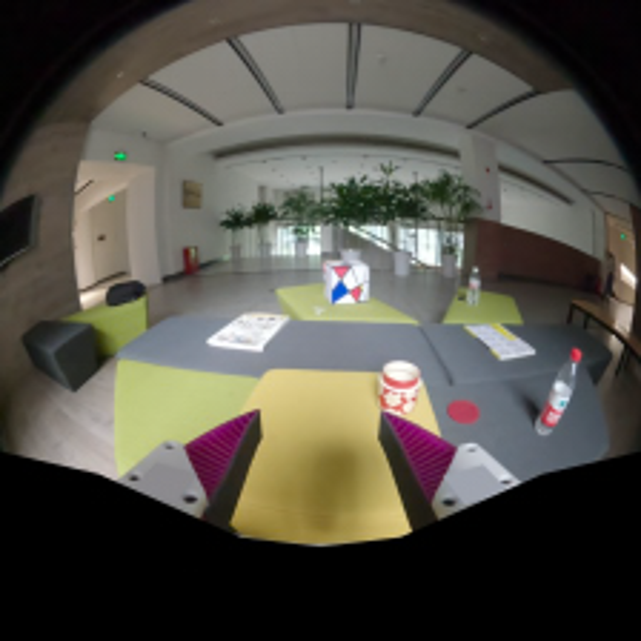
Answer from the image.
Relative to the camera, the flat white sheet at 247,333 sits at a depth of 1003 mm.
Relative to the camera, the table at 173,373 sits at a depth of 733 mm.
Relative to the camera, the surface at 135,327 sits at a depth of 1571 mm.
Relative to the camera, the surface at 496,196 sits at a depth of 3510 mm.
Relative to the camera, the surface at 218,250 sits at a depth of 6327 mm.
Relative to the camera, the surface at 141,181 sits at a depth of 3405 mm.
